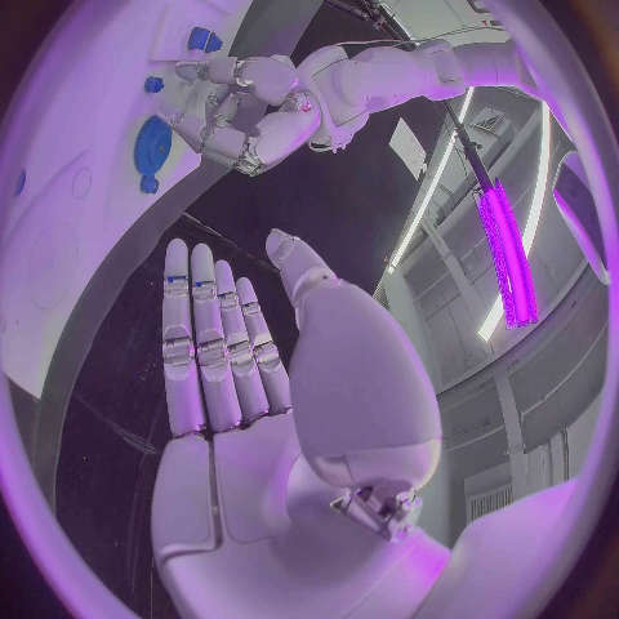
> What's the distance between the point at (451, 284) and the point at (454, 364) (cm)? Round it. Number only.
96
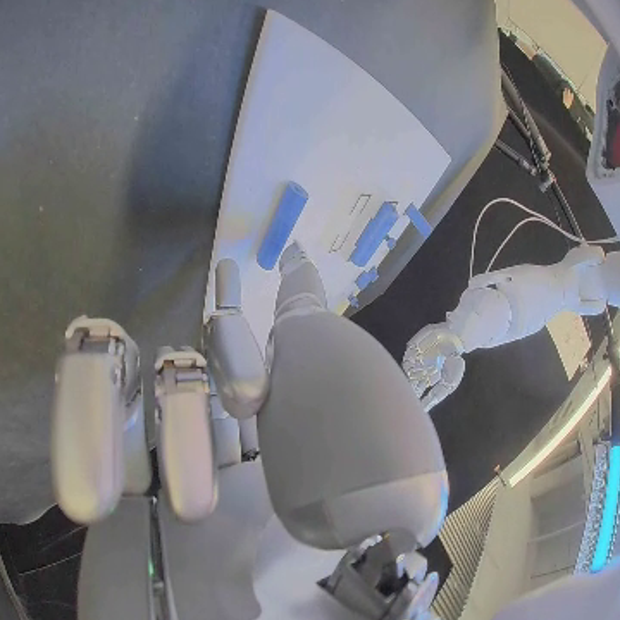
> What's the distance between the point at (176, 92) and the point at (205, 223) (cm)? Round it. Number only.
6
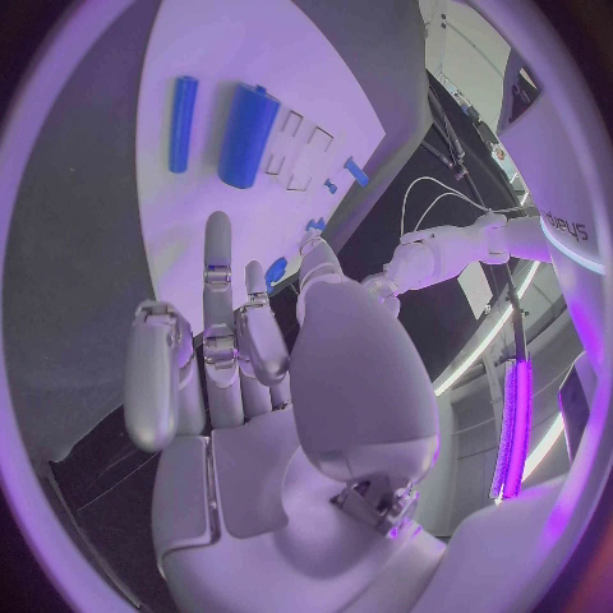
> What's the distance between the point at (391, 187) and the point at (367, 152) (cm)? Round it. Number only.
46
